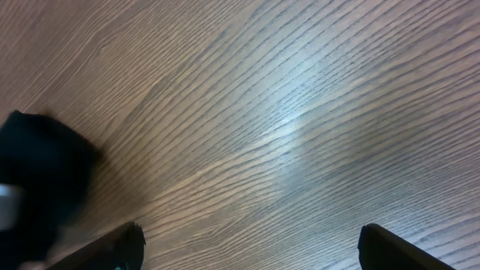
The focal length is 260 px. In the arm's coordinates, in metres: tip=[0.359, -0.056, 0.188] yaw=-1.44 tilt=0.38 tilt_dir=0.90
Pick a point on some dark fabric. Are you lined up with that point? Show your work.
Dark fabric: pixel (45, 157)
Where the gripper would land: (300, 145)
Error right in the image ≈ -0.340 m
Error up in the image ≈ -0.029 m
Image right, in the arm's axes = (cos(yaw), sin(yaw)) = (cos(-1.44), sin(-1.44)) = (0.130, -0.991)
Image up, in the arm's axes = (-sin(yaw), cos(yaw)) = (0.991, 0.130)
Move = error right × image right + error up × image up = -0.340 × (0.130, -0.991) + (-0.029) × (0.991, 0.130) = (-0.073, 0.333) m
Goal = tip + move = (0.359, -0.056) + (-0.073, 0.333) = (0.286, 0.277) m
Length of the move = √((-0.073)² + 0.333²) = 0.341 m
Lined up (within 0.02 m)? 0.341 ≥ 0.02, so no
